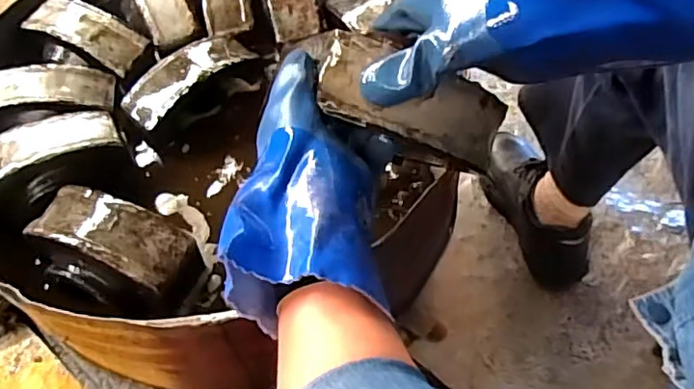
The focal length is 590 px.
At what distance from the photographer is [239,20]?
71.1 centimetres

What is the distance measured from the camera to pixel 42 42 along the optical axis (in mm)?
703

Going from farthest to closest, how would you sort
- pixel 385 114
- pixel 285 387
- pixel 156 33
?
1. pixel 156 33
2. pixel 385 114
3. pixel 285 387

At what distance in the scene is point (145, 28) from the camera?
2.371 feet

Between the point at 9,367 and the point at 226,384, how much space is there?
0.488m

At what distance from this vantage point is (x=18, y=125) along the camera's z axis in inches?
23.93

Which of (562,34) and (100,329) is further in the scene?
(100,329)

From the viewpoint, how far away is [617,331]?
0.853 m

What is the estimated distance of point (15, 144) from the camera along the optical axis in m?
0.586

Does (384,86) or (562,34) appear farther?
(384,86)

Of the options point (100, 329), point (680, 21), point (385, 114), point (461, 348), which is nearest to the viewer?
point (680, 21)

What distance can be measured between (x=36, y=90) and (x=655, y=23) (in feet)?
1.965

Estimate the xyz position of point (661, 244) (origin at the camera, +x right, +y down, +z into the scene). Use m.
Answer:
(0.485, 0.077, 0.927)

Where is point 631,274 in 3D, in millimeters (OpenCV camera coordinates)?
(427, 121, 900)

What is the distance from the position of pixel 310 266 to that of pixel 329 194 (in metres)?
0.056

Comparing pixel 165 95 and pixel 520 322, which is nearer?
pixel 165 95

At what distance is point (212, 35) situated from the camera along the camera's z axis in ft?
2.305

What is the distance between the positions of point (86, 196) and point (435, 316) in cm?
52.6

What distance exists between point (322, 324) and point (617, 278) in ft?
2.385

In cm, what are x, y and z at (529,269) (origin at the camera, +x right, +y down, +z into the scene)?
(27.7, 11.4, 90.5)

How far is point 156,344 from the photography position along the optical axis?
504mm

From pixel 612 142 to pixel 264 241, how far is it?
1.696 feet

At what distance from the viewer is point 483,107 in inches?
17.71
